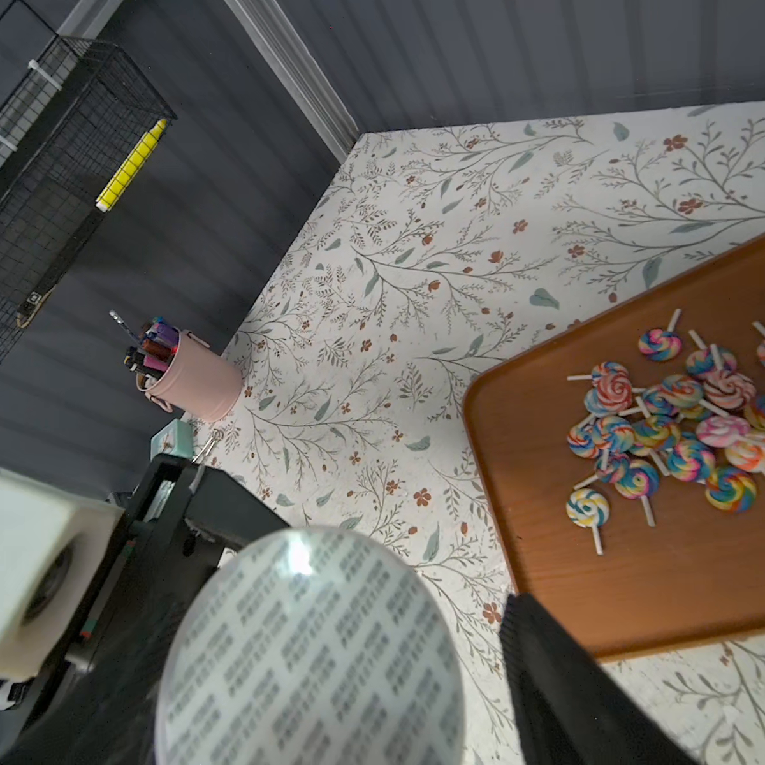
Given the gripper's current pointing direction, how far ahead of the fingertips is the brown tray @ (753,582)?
11.2 cm
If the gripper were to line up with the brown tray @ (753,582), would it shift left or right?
Right
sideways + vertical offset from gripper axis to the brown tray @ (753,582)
23.2 cm right, then 12.4 cm down
